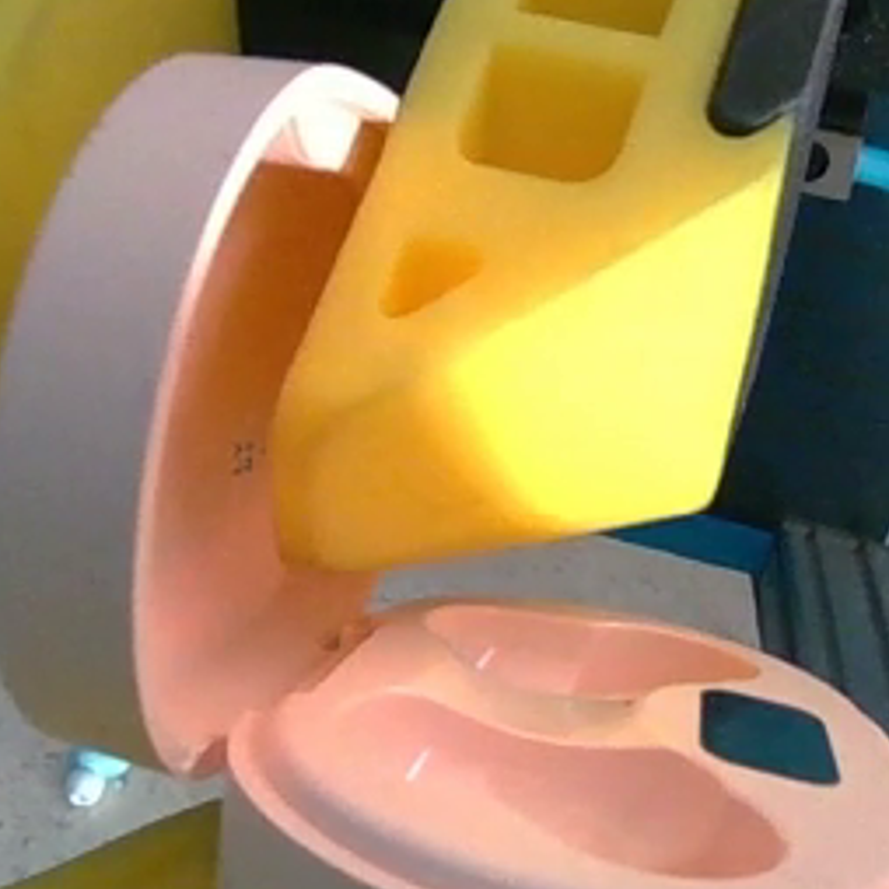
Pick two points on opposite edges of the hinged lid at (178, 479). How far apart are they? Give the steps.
Real size ≈ 4.0 cm
Edge pixels: (164, 763), (200, 57)
Size in the image = √((200 - 164)² + (763 - 57)²) = 707 px
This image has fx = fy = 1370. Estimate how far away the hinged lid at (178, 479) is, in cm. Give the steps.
Depth = focal length × real size / size in the image = 1370 × 4.0 / 707 = 7.8 cm
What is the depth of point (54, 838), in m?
0.45
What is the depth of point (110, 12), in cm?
10.4
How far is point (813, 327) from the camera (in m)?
0.71
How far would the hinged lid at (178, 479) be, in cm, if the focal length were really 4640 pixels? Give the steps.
Depth = focal length × real size / size in the image = 4640 × 4.0 / 707 = 26.3 cm
